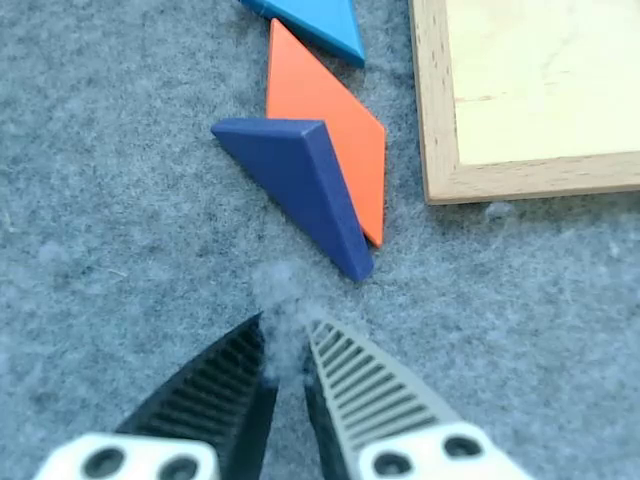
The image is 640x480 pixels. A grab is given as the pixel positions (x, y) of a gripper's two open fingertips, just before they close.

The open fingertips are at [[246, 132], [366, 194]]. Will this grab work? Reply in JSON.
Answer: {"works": false, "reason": "slips"}

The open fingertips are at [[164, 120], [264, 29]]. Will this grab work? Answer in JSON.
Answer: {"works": false, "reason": "misses"}

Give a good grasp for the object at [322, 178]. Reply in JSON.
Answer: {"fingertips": [[256, 210], [353, 116]]}

